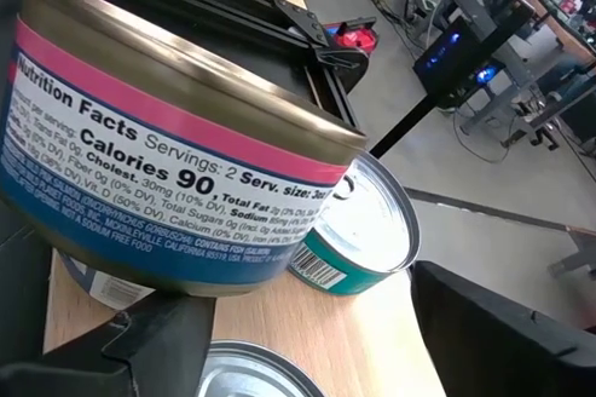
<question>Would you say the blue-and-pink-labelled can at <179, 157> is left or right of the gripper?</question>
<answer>left</answer>
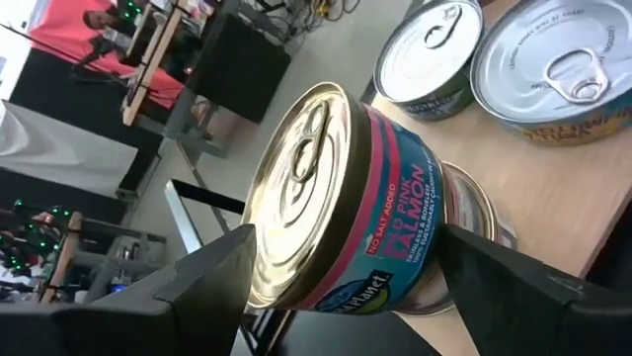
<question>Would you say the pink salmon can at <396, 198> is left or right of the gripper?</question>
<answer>right</answer>
